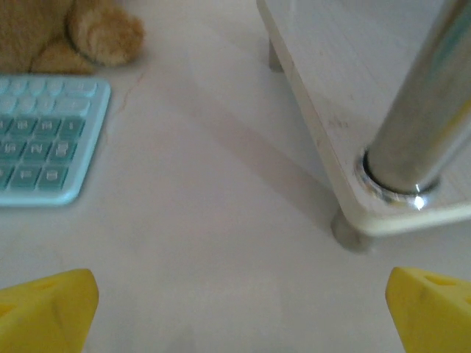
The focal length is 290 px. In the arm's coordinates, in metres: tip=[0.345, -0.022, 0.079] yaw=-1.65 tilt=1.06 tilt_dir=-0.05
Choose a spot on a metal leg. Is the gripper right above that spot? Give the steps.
Metal leg: at (352, 239)
Where the gripper would land: (248, 316)
Offset right in the image ≈ 0.056 m
Offset up in the image ≈ 0.033 m
Image right, in the arm's axes = (cos(yaw), sin(yaw)) = (cos(-1.65), sin(-1.65)) = (-0.079, -0.997)
Image up, in the arm's axes = (-sin(yaw), cos(yaw)) = (0.997, -0.079)
Move = offset right × image right + offset up × image up = 0.056 × (-0.079, -0.997) + 0.033 × (0.997, -0.079) = (0.028, -0.058) m
New position = tip + move = (0.345, -0.022) + (0.028, -0.058) = (0.373, -0.080) m
Length of the move = √(0.028² + (-0.058)²) = 0.064 m
Lined up (within 0.02 m)? 0.064 ≥ 0.02, so no
